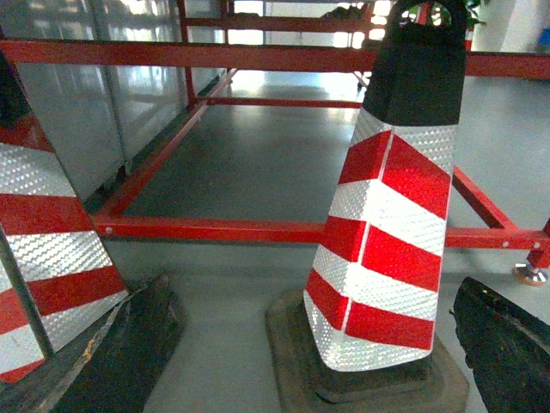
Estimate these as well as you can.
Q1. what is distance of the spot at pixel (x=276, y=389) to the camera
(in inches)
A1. 25.9 in

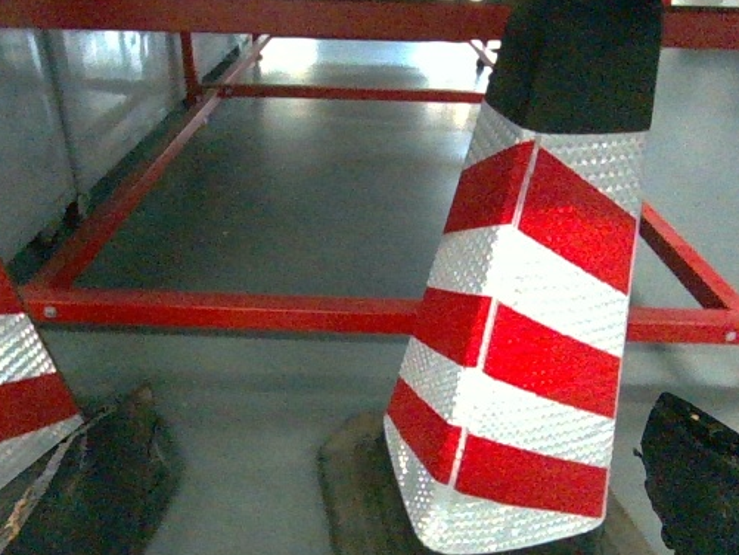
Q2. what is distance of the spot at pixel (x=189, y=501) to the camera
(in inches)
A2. 28.7 in

